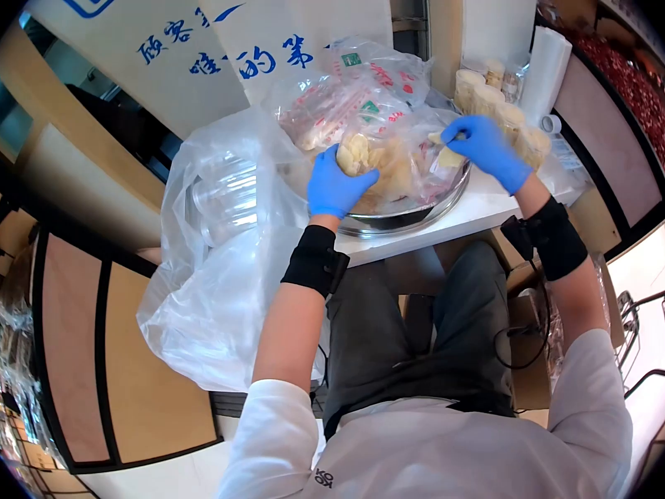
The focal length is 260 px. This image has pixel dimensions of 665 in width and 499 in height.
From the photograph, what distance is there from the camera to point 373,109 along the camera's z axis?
1.914ft

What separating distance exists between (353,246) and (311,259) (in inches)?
6.29

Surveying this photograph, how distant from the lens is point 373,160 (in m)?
0.400

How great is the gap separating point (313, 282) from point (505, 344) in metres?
0.425

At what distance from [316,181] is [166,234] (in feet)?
1.039

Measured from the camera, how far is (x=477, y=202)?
472 mm

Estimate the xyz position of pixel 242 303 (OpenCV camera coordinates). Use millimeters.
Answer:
(-122, 73, 326)

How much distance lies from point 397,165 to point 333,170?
160 millimetres

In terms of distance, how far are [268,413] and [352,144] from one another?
398mm

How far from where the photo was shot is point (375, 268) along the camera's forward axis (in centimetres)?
54.8

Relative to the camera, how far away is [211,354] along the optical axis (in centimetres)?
30.4

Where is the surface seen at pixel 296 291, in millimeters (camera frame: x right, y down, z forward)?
(-47, 57, 335)

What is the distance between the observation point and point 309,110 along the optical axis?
570 mm

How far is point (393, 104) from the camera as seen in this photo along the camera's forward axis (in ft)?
1.945

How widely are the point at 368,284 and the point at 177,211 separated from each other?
423mm

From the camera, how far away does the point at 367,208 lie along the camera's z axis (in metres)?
0.535

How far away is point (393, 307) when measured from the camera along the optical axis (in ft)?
1.785

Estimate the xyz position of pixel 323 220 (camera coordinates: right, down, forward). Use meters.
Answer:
(-0.013, -0.044, 0.380)
